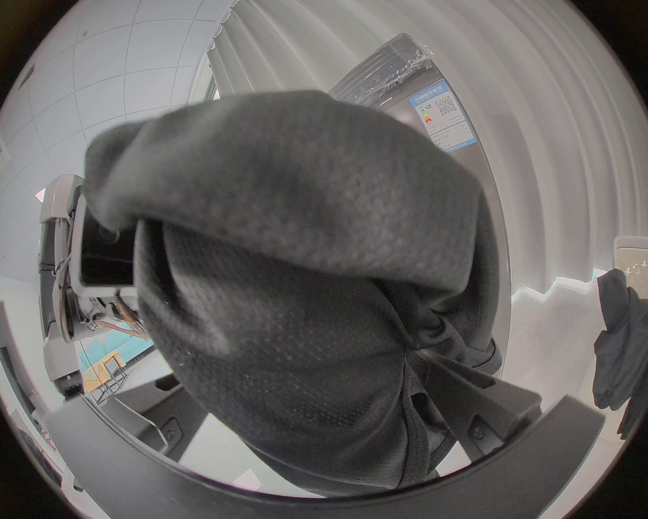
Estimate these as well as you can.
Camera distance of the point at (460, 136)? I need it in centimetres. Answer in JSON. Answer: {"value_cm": 18.8}
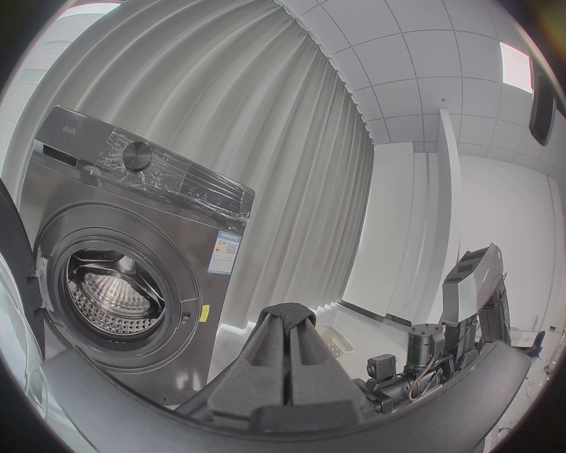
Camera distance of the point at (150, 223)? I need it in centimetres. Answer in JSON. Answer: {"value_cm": 25.3}
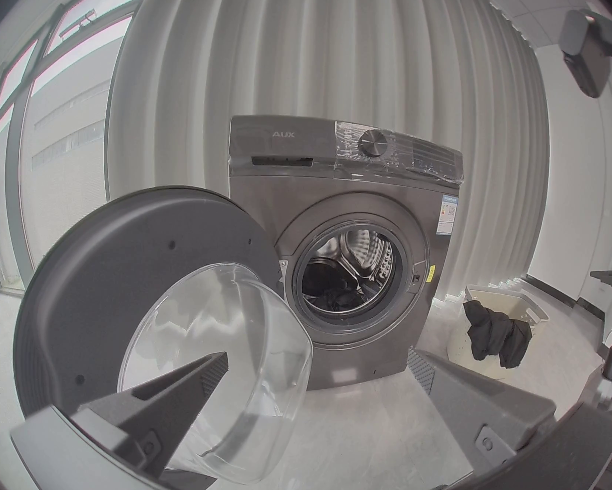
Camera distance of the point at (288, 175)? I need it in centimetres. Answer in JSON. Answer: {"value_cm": 37.1}
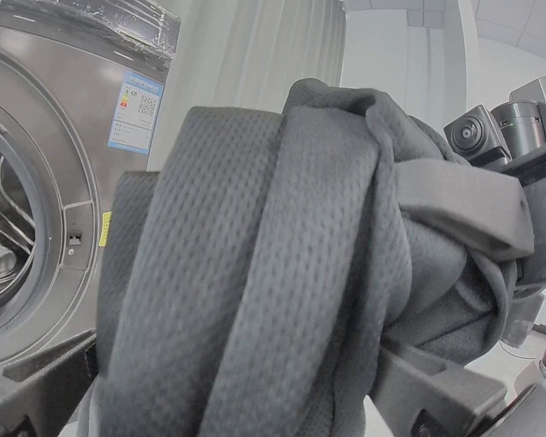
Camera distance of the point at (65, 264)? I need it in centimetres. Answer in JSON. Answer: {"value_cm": 22.8}
